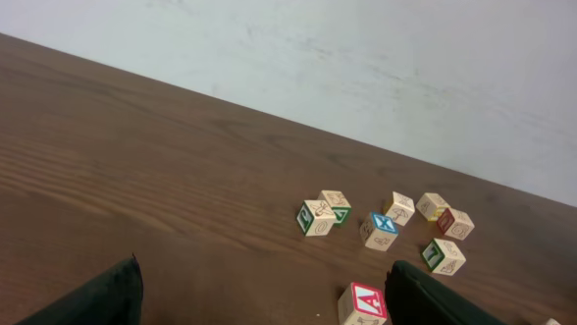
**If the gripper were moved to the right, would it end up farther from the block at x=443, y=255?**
no

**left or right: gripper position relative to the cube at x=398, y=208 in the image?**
left

